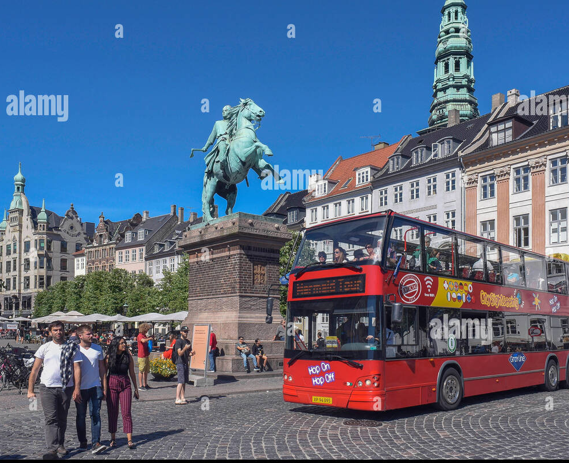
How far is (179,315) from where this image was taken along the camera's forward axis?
102ft

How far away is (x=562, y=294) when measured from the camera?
65.7 ft

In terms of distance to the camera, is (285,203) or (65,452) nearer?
(65,452)

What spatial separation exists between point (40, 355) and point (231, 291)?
43.1 ft

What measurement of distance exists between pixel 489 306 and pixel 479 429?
4.92m

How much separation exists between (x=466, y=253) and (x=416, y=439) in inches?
237

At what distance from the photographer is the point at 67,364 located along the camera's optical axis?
29.2ft

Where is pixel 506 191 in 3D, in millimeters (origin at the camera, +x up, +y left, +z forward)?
(2806, -15413, 44028)

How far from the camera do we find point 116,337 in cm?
964

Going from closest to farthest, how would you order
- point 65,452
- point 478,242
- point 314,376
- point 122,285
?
point 65,452
point 314,376
point 478,242
point 122,285

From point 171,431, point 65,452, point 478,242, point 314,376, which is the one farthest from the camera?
point 478,242

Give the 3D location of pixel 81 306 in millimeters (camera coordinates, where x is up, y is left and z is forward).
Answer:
(-8263, 22437, 71324)

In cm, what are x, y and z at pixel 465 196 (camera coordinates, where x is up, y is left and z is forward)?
(259, -1347, 4731)

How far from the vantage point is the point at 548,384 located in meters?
19.1

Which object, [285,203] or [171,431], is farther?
[285,203]

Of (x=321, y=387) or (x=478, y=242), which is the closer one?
(x=321, y=387)

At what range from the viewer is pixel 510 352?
666 inches

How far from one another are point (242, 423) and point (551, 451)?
5517 millimetres

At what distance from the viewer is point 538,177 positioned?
41732mm

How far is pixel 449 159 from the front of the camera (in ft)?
159

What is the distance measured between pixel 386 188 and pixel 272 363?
34862 millimetres

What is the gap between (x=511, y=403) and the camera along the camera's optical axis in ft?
52.7

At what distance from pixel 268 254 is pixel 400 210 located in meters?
32.3
